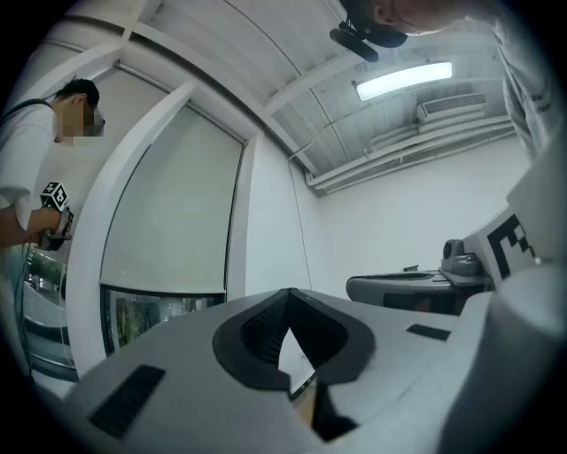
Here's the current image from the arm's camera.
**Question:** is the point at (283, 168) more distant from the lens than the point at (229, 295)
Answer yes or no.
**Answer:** Yes

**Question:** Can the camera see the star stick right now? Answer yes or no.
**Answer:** No

